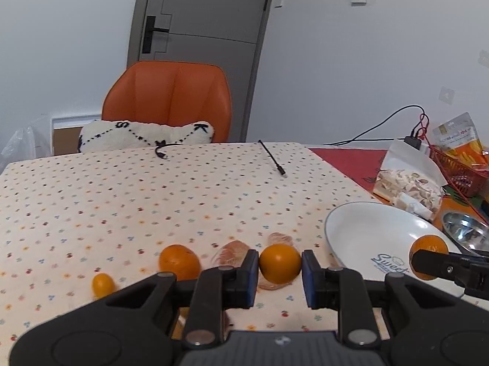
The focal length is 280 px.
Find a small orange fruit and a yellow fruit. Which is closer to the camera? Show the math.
Small orange fruit: pixel (279, 261), depth ≈ 14.0 cm
Yellow fruit: pixel (102, 285), depth ≈ 20.0 cm
Depths: 14.0 < 20.0
Closer to the camera: small orange fruit
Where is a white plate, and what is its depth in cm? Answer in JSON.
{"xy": [370, 238], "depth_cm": 37.2}
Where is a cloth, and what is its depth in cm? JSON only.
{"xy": [99, 134], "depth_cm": 73.6}
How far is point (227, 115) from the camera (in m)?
0.88
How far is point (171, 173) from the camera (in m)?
0.45
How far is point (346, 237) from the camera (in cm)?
35.4
